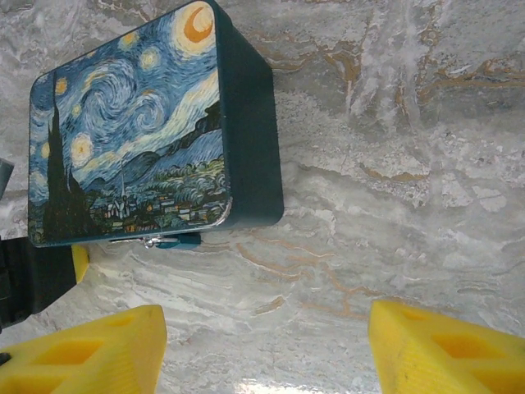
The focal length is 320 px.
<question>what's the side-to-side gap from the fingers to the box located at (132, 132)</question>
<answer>8.0 cm left</answer>
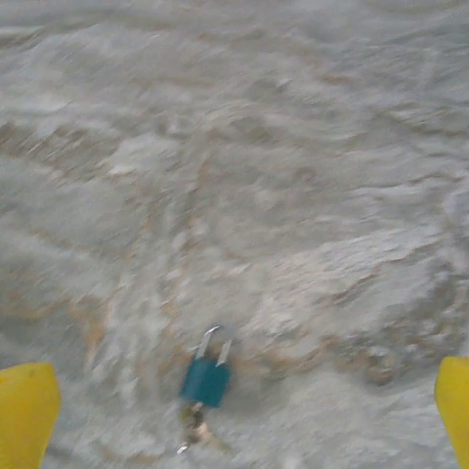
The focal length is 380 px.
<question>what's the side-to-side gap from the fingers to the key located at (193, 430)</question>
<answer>3.1 cm left</answer>
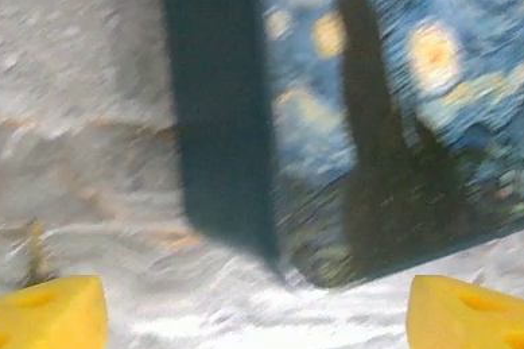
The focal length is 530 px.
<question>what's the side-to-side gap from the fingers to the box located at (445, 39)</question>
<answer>6.0 cm right</answer>
